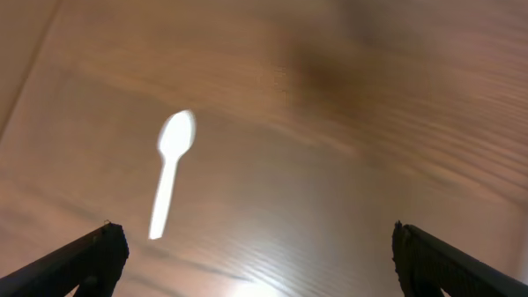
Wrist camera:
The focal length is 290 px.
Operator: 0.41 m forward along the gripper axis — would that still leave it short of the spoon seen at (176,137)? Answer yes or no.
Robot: No
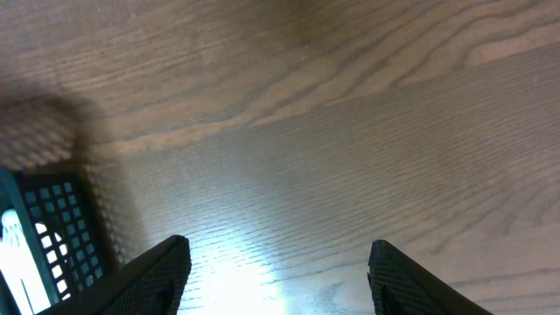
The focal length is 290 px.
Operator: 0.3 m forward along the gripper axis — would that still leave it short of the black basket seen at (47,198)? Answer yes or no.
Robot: No
